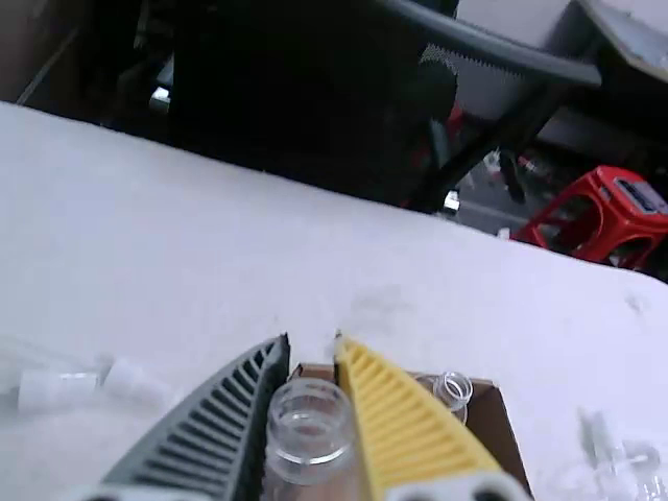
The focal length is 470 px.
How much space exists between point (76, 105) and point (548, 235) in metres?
1.70

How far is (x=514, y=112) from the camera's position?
594 millimetres

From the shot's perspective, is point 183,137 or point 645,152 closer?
point 183,137

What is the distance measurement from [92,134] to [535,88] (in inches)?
18.83

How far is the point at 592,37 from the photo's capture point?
6.153 feet

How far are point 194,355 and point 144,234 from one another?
118 mm

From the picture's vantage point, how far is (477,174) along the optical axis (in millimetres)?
2066

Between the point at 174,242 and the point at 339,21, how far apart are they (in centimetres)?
27.4

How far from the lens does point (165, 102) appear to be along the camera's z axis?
687mm

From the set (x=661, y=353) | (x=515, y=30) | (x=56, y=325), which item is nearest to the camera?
(x=56, y=325)

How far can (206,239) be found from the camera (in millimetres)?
411

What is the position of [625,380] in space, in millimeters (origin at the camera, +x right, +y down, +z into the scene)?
(301, 134, 489)

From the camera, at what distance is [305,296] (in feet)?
1.34

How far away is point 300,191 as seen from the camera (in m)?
0.49

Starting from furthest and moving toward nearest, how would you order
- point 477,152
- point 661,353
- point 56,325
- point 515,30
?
point 515,30 → point 477,152 → point 661,353 → point 56,325

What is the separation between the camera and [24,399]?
0.29 metres

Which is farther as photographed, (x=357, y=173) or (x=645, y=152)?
(x=645, y=152)

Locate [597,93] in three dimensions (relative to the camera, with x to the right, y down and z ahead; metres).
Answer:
(1.169, -0.704, 2.103)

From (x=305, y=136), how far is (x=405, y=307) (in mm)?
317

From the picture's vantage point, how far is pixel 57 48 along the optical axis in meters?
1.14

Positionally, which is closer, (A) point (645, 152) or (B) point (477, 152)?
(B) point (477, 152)

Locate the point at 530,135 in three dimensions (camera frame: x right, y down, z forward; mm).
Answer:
(882, -524, 2127)

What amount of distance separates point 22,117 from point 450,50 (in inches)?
16.07
